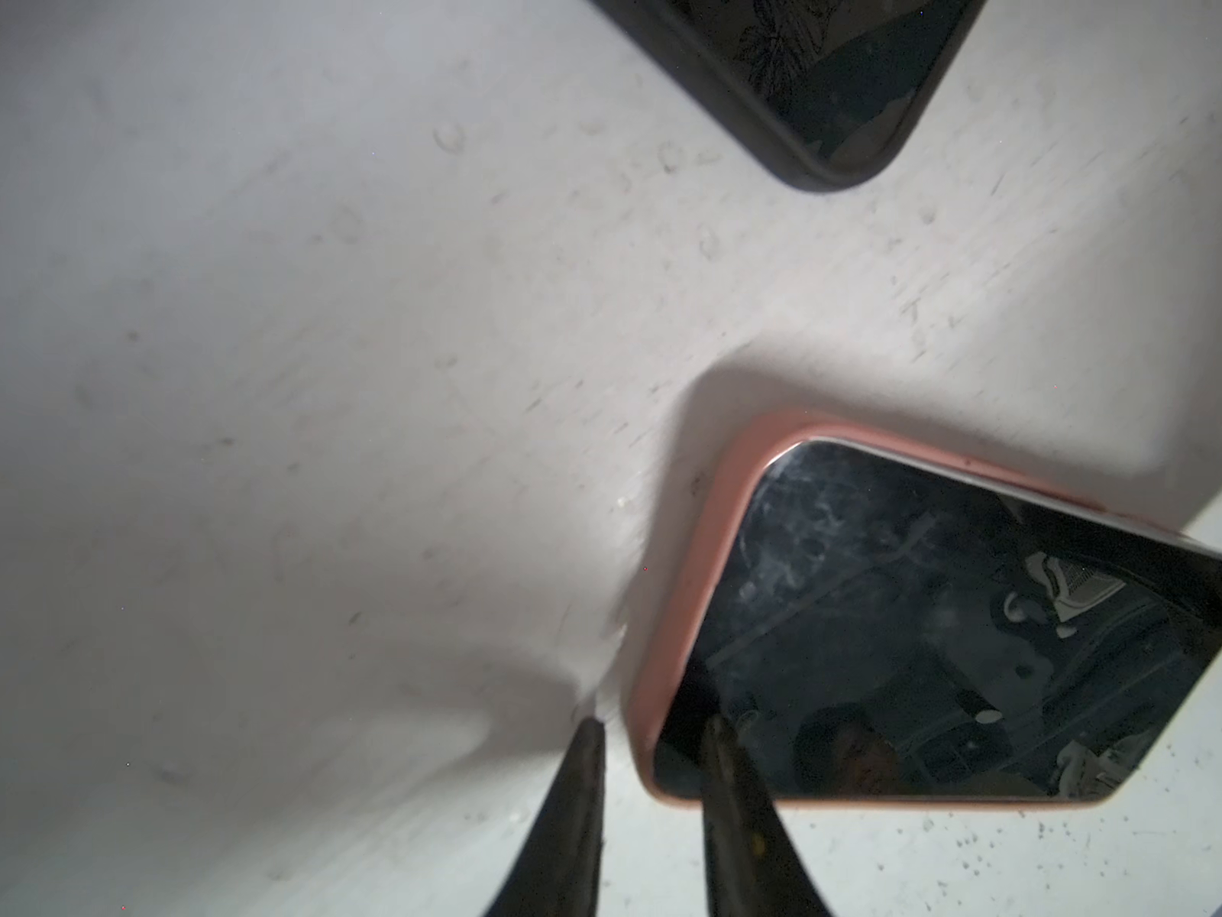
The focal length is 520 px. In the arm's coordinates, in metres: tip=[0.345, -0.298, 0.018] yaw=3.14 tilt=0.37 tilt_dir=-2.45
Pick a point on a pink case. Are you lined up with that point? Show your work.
Pink case: pixel (681, 611)
Where the gripper would land: (646, 745)
Error right in the picture ≈ 0.006 m
Error up in the picture ≈ 0.025 m
Picture right, in the arm's axes = (cos(yaw), sin(yaw)) = (cos(3.14), sin(3.14)) = (-1.000, 0.002)
Picture up, in the arm's axes = (-sin(yaw), cos(yaw)) = (-0.002, -1.000)
Move = error right · picture right + error up · picture up = 0.006 · (-1.000, 0.002) + 0.025 · (-0.002, -1.000) = (-0.006, -0.025) m
Target = tip + move = (0.345, -0.298) + (-0.006, -0.025) = (0.339, -0.323) m
Distance to move = √((-0.006)² + (-0.025)²) = 0.026 m
Lined up (within 0.02 m)? 0.026 ≥ 0.02, so no
